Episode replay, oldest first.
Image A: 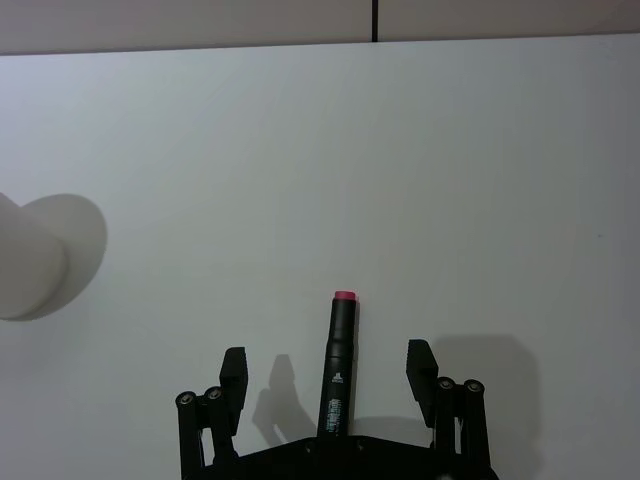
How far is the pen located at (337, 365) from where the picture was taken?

about 20.5 cm

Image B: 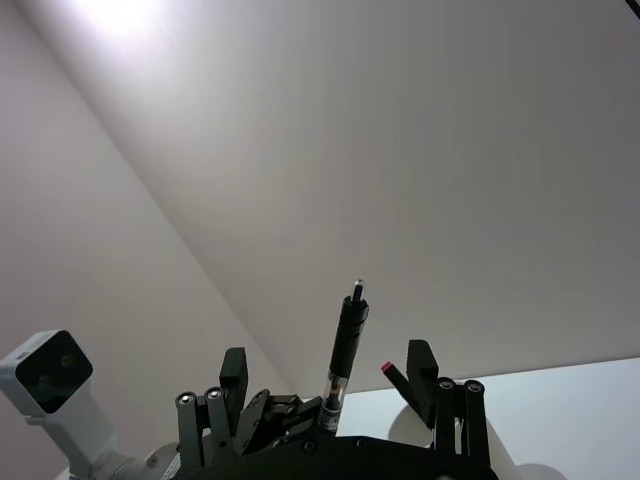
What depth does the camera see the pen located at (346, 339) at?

about 18.9 cm

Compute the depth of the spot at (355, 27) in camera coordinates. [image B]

about 43.6 cm

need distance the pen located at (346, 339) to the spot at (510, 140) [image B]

about 30.2 cm

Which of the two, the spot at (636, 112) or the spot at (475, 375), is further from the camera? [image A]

the spot at (636, 112)

